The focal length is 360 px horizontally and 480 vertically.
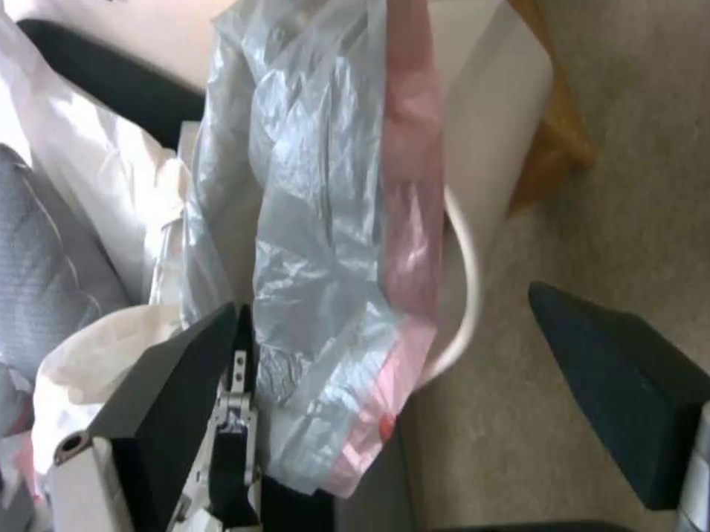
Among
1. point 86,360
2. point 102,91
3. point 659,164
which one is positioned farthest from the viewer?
point 102,91

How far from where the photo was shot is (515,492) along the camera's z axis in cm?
55.8

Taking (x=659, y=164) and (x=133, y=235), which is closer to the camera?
(x=659, y=164)

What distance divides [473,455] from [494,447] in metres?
0.044

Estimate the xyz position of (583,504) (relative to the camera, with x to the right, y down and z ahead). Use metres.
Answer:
(0.307, 0.241, 0.477)

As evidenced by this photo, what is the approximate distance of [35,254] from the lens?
564 mm

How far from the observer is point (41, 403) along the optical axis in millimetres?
357

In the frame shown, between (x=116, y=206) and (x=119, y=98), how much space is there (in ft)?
0.541

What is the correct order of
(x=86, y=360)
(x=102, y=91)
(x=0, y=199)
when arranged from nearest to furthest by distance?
(x=86, y=360) < (x=0, y=199) < (x=102, y=91)

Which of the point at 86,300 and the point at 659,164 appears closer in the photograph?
the point at 659,164

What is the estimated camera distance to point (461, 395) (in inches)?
26.48

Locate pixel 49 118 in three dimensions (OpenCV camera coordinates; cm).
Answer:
(-53.7, -19.4, 62.3)

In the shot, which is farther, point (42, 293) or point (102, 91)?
point (102, 91)

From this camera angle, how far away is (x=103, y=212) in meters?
0.648

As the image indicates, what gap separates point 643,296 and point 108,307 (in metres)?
0.803

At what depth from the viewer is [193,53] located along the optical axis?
0.713 metres

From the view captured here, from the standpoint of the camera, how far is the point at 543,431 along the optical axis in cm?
53.4

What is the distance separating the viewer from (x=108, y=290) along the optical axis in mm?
627

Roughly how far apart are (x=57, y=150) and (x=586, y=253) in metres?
0.875

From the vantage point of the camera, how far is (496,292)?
635 mm

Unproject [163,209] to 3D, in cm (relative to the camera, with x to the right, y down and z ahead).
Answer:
(-33.8, -7.5, 63.2)

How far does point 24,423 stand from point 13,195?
0.291 m

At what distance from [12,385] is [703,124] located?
1077 millimetres
